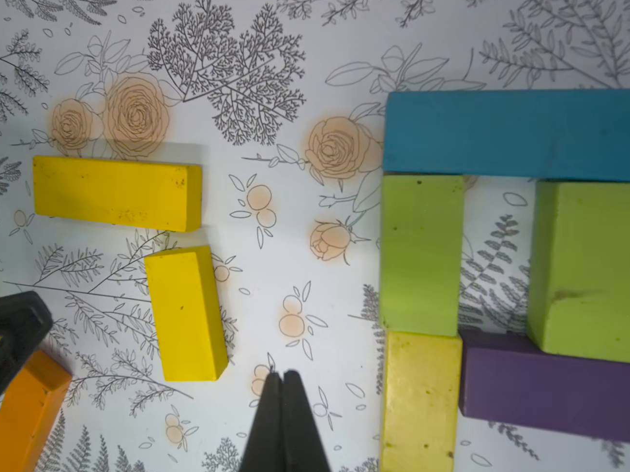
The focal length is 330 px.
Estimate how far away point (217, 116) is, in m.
0.161
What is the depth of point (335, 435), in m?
0.160
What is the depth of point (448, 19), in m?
0.133
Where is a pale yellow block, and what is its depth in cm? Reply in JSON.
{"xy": [139, 195], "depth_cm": 15.9}
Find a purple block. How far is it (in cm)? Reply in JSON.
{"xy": [523, 386], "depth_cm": 12.5}
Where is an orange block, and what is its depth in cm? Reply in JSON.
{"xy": [36, 392], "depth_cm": 18.5}
